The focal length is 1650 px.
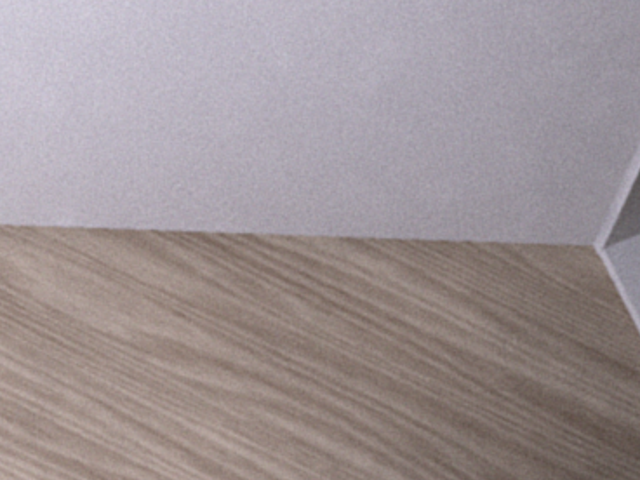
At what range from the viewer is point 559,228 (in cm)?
67.7

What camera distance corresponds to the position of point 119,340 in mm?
678

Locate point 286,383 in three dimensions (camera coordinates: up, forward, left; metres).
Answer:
(-0.058, 0.672, 0.014)

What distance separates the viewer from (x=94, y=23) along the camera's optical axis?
20.83 inches

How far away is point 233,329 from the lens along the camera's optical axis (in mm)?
680

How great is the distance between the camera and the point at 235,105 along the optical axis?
1.905 feet

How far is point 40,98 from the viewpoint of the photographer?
22.86 inches

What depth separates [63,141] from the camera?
2.014ft

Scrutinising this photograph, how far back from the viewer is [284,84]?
22.21 inches

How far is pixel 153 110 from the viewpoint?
0.587 meters
